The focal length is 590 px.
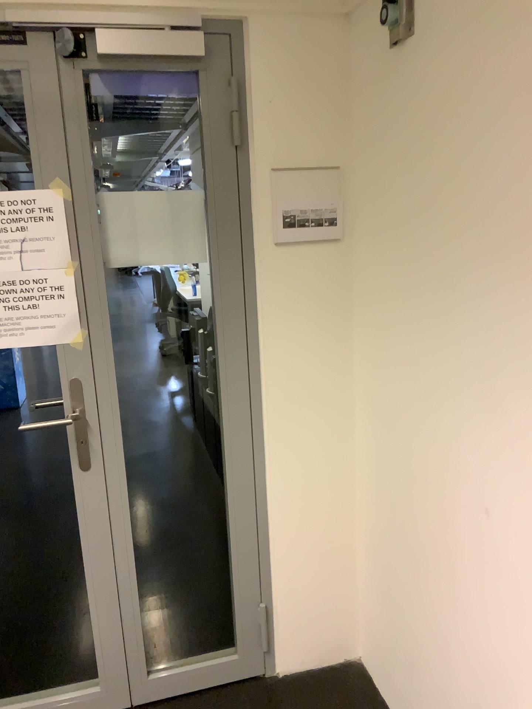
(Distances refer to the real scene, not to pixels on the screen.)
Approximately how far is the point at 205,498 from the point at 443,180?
8.38 feet

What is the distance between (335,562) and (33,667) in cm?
117

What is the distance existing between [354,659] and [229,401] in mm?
1065

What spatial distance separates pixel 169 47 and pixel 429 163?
76 cm

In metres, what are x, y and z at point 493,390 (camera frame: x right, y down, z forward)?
(0.46, 0.09, 1.21)

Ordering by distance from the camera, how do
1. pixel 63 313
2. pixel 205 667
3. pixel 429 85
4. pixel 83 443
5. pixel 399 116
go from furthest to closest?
pixel 205 667
pixel 83 443
pixel 63 313
pixel 399 116
pixel 429 85

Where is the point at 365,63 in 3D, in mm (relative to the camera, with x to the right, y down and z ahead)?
(273, -765, 1604)

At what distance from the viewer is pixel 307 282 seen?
5.93 ft

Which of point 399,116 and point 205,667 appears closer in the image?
point 399,116

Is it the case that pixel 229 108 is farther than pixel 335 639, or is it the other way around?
pixel 335 639

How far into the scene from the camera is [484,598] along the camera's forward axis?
130 centimetres

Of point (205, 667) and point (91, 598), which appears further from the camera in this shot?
point (205, 667)

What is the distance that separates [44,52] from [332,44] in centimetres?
78

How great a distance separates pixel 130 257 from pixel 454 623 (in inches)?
50.6

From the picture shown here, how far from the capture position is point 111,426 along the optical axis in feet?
5.78

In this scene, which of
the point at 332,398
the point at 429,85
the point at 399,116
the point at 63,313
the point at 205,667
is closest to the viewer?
the point at 429,85

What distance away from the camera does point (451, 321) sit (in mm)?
1332

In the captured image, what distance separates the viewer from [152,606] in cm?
243

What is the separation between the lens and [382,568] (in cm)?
187

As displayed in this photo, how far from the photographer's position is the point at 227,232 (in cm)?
175

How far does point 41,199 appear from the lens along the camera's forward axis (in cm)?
159

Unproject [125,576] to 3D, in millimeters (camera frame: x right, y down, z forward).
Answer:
(-437, 716, 1854)

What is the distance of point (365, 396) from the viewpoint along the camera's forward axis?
1.88 metres
